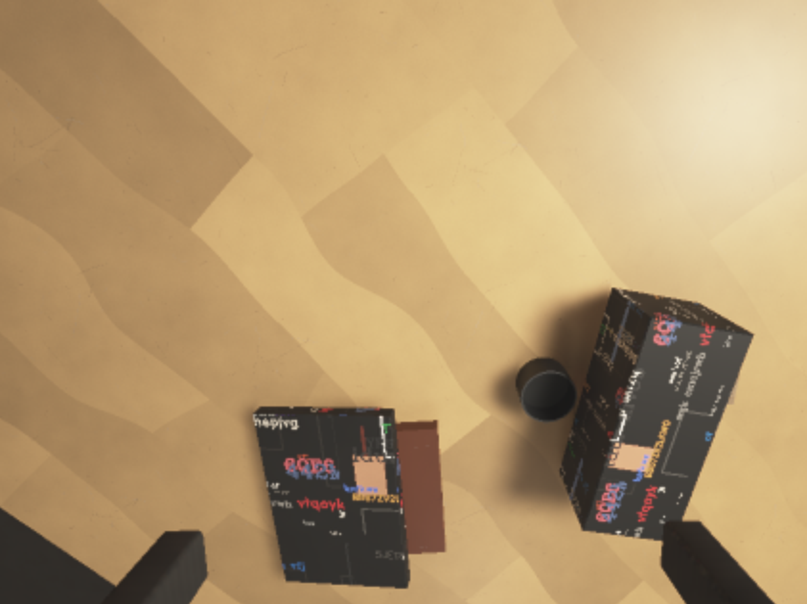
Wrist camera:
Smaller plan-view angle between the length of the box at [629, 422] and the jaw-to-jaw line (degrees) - 80°
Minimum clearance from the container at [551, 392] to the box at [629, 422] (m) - 0.009 metres
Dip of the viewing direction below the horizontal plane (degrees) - 75°
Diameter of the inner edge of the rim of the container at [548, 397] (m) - 0.029 metres
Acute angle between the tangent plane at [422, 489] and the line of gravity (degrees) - 90°
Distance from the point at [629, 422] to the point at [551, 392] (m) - 0.059 metres
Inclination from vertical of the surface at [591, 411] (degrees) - 0°
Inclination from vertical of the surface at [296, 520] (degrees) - 81°
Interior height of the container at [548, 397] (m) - 0.016 metres
